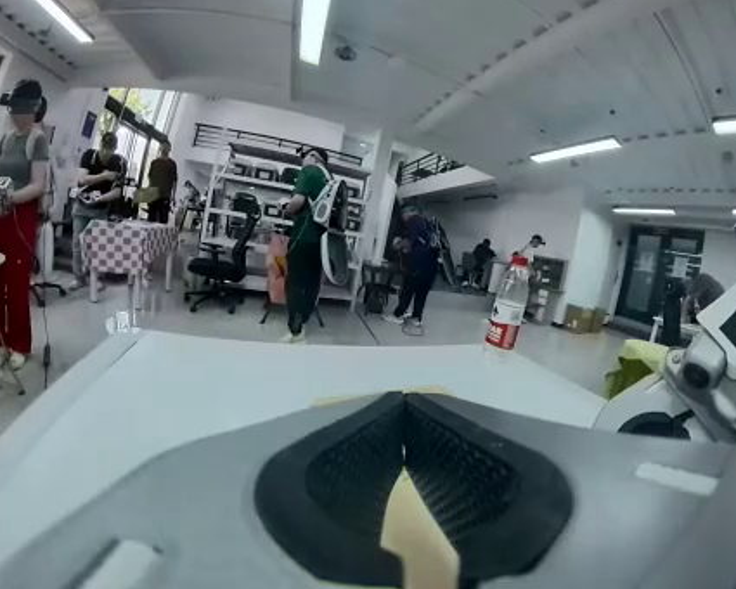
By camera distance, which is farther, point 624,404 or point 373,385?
point 373,385

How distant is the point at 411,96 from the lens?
2.80 metres

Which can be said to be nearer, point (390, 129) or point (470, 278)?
point (390, 129)

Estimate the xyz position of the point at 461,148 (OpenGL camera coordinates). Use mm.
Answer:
(1596, 2546, -3924)

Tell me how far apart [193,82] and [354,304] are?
3982mm

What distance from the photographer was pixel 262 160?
3.23 metres

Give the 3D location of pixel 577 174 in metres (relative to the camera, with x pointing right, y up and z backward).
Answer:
(3.682, 2.079, -3.446)

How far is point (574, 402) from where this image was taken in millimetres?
373

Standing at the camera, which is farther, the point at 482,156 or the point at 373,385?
the point at 482,156

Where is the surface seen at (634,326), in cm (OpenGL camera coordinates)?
(598.7, -92.4, -421.3)

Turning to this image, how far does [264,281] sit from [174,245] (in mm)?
1159

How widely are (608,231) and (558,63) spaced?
4.47m

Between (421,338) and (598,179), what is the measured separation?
429.1cm

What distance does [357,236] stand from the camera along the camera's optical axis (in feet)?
11.83

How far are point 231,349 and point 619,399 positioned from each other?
1.585ft

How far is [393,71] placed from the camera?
2.34 m

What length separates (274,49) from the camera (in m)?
2.10

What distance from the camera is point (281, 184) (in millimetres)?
3069

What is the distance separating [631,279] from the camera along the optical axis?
432.5 cm

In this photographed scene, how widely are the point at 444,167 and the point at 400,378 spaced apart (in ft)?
20.12

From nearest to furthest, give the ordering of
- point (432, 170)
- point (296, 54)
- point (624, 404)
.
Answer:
point (624, 404), point (296, 54), point (432, 170)

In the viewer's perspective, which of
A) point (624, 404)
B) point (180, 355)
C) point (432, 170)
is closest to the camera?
point (624, 404)

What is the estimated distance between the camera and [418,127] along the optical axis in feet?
11.58
